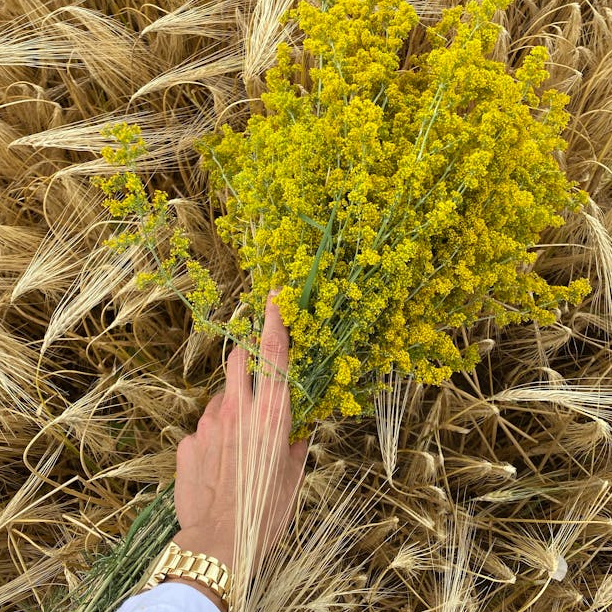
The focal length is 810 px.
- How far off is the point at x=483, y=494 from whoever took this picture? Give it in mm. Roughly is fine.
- approx. 716mm
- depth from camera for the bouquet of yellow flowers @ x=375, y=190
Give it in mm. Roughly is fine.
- approx. 552mm
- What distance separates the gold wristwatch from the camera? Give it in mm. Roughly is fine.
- approx. 566mm
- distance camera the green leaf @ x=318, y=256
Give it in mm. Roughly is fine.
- approx. 548mm
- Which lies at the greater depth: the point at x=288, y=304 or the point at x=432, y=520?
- the point at x=432, y=520
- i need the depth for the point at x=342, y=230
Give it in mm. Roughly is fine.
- approx. 544mm
